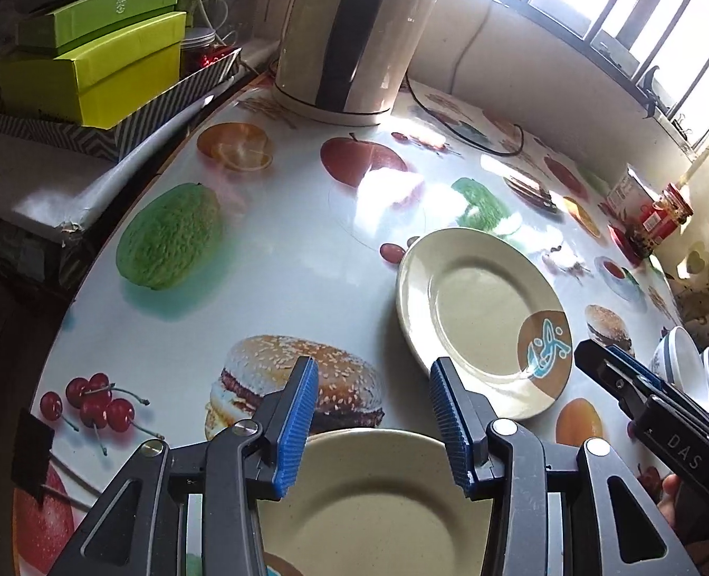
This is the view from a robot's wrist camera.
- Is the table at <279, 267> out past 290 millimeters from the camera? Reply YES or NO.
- NO.
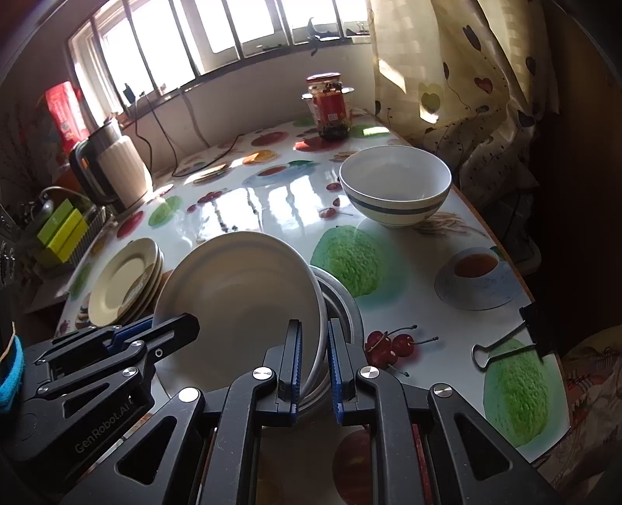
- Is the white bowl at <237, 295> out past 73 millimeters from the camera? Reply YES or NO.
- YES.
